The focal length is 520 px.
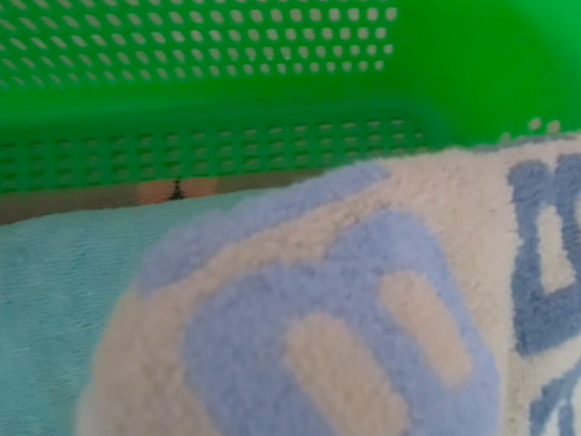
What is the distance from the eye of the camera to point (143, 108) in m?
0.263

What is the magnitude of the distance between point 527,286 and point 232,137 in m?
0.186

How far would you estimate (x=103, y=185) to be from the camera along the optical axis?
0.846 ft

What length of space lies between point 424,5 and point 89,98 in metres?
0.155

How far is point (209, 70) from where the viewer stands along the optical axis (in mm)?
244

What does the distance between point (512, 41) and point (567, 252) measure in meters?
0.102

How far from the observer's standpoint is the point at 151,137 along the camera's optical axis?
0.870 ft

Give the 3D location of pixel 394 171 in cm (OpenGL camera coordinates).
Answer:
(2.1, 0.8, -9.9)

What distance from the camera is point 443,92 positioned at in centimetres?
22.7

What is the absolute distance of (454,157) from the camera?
0.338ft

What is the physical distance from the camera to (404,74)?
23.2 centimetres

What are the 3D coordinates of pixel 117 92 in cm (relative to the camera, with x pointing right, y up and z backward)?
(-7.2, 5.1, -26.0)

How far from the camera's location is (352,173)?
98 mm

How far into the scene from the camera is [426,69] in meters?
0.223

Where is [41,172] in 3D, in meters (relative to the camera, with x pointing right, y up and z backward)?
(-0.106, 0.018, -0.272)
